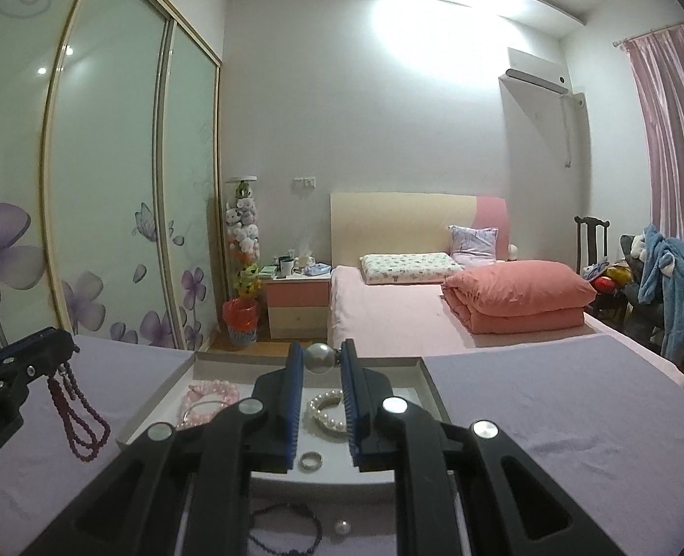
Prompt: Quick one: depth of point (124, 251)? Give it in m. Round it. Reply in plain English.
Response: Roughly 1.1 m from the viewpoint.

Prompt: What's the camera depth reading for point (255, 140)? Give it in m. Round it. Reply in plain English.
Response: Roughly 2.1 m.

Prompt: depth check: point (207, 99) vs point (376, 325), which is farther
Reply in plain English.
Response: I think point (207, 99).

